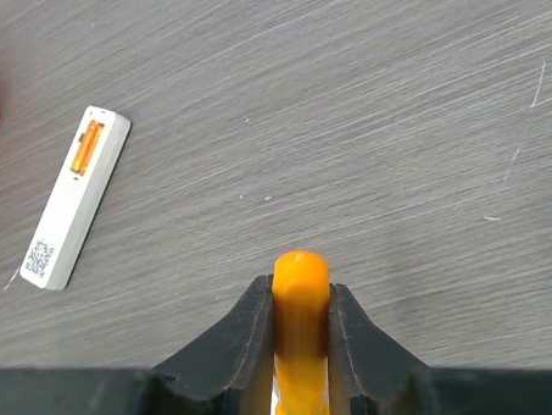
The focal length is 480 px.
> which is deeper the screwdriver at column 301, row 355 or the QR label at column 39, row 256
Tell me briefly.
The QR label.
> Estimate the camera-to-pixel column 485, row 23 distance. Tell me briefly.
Approximately 0.287m.
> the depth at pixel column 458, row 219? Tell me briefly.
It's roughly 0.264m from the lens.
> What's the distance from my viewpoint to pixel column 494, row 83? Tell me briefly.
Looks like 0.275m.
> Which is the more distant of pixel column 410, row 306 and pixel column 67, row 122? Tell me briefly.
Pixel column 67, row 122 is the farther one.
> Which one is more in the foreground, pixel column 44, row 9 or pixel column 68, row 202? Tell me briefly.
Pixel column 68, row 202 is the nearer one.
